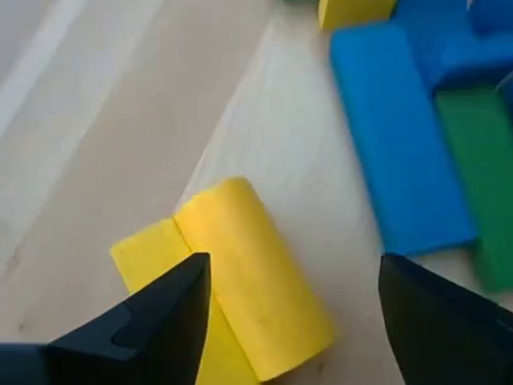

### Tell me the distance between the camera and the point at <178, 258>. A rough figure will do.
~13 centimeters

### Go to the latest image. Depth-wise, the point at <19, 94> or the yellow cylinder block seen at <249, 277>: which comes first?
The yellow cylinder block seen at <249, 277>

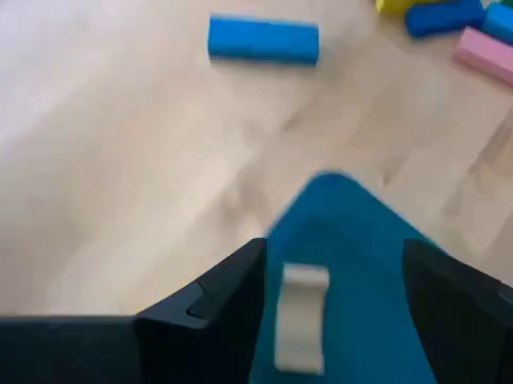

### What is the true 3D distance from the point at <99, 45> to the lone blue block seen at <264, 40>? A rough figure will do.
~13 centimeters

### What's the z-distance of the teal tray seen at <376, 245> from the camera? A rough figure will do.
~25 centimeters

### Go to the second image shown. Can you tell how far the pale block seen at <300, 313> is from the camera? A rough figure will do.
~22 centimeters

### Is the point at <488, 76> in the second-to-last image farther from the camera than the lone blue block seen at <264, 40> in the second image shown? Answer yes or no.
No

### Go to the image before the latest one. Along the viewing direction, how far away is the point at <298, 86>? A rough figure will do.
~17 centimeters

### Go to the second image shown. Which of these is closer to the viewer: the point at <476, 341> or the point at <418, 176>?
The point at <476, 341>

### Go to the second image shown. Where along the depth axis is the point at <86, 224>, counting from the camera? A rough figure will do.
~26 centimeters

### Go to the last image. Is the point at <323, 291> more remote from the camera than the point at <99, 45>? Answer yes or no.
No

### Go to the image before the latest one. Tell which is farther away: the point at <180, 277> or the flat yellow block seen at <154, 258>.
The flat yellow block seen at <154, 258>

